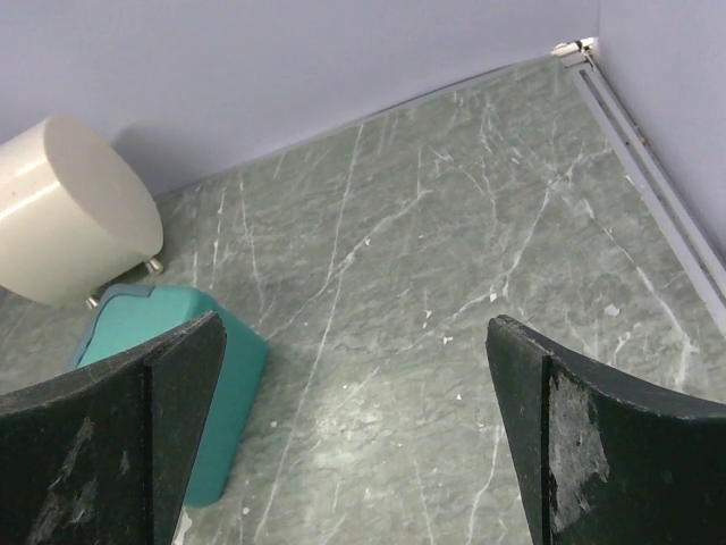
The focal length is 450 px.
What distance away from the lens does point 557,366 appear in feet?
0.31

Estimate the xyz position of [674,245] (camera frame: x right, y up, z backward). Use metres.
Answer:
(0.330, 0.026, -0.481)

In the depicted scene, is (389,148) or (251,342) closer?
(251,342)

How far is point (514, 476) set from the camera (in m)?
0.42

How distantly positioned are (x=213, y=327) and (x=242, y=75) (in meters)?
0.67

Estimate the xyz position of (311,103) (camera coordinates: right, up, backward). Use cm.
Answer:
(-10.3, 28.3, -76.1)

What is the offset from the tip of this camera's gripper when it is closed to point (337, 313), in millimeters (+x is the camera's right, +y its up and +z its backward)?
(-41, -41, -433)

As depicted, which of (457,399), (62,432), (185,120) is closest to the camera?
(62,432)

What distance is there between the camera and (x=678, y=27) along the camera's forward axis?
0.46 m

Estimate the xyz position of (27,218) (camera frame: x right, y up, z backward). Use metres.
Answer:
(-0.449, 0.066, -0.576)

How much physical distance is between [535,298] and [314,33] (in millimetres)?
495

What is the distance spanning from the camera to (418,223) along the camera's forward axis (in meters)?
0.61

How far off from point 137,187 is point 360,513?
0.63 meters

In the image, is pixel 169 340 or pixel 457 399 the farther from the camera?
pixel 457 399

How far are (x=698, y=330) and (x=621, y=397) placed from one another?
44.7 cm

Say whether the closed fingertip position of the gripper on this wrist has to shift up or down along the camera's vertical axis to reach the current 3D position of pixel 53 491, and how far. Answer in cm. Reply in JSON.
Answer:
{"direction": "down", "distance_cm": 1.9}

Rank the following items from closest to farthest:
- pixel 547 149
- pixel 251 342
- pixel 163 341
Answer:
pixel 163 341 → pixel 251 342 → pixel 547 149

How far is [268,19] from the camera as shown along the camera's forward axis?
636mm

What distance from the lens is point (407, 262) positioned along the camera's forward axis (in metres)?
0.58

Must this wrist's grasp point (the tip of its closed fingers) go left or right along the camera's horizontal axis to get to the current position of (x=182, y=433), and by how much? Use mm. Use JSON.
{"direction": "left", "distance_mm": 47}

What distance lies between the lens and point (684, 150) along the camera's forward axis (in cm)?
51.8

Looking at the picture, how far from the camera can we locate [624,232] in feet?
1.65

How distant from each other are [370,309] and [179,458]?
45.5cm

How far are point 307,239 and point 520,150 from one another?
32.8 centimetres

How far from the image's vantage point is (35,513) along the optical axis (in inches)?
2.69

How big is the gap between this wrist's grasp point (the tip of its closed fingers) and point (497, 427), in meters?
0.35

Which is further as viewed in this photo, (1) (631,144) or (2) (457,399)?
(1) (631,144)
